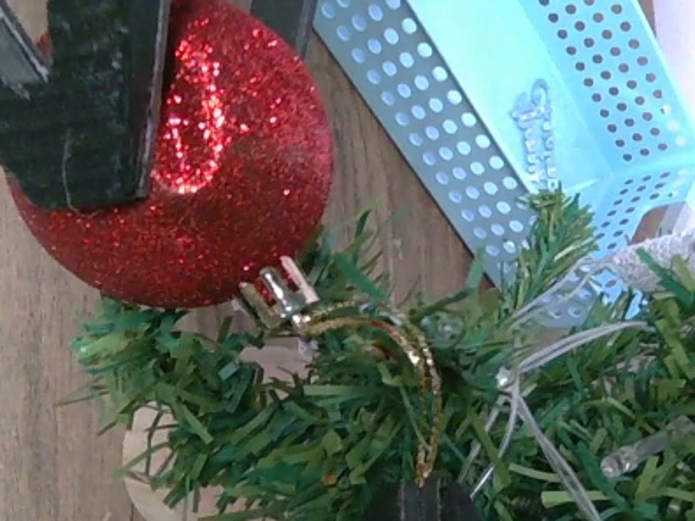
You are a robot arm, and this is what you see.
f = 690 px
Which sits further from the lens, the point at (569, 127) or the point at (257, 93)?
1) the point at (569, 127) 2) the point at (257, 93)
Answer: 1
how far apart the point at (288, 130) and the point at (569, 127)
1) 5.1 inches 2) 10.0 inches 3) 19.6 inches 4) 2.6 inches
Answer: 3
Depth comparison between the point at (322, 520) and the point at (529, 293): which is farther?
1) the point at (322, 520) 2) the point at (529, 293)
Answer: 2
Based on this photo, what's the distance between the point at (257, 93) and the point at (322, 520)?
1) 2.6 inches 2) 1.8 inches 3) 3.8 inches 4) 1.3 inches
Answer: 1
